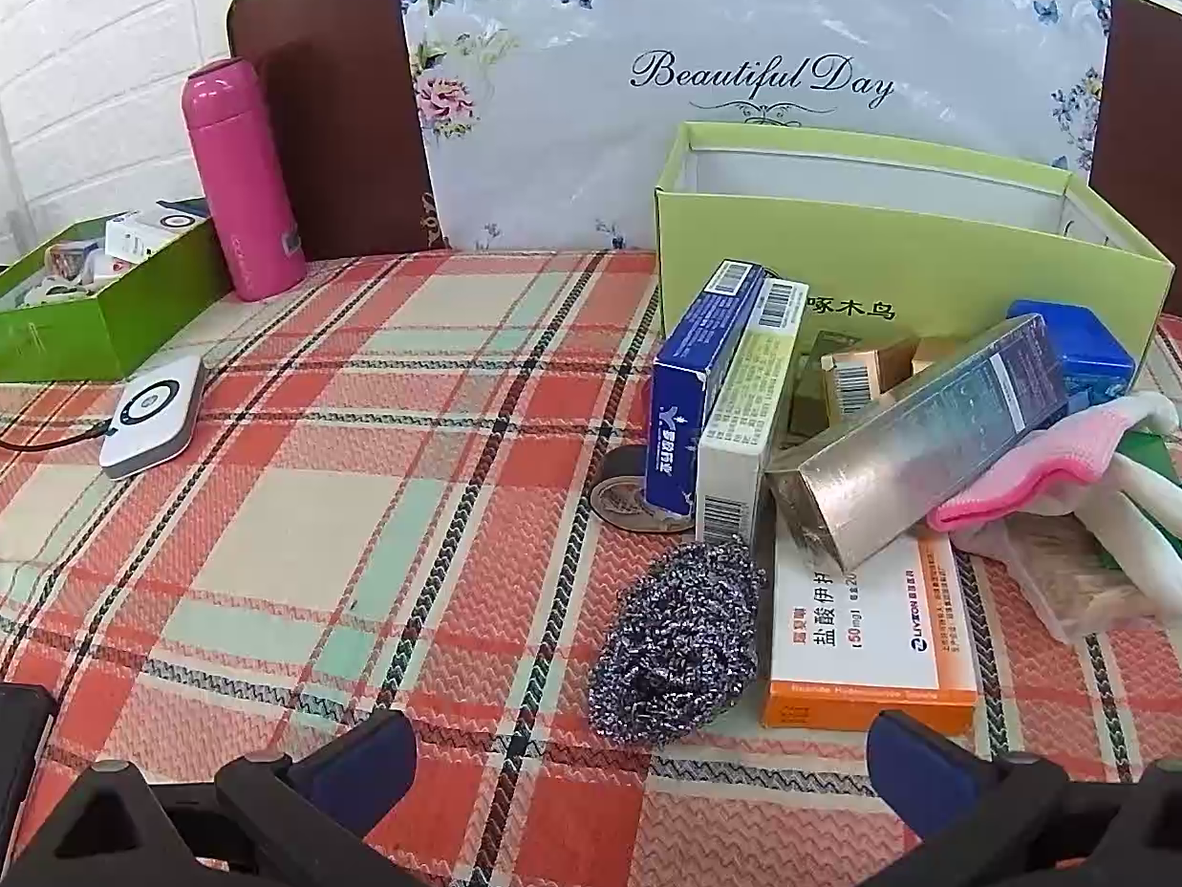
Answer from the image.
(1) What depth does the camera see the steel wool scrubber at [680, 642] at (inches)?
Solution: 7.9 inches
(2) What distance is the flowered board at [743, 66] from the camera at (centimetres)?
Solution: 37.7 centimetres
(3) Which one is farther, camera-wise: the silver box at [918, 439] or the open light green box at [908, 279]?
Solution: the open light green box
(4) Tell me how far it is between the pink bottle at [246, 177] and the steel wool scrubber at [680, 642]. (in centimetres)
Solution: 47.0 centimetres
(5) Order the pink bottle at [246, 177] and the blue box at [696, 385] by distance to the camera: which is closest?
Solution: the blue box
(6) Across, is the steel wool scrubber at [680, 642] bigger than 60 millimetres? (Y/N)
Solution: N
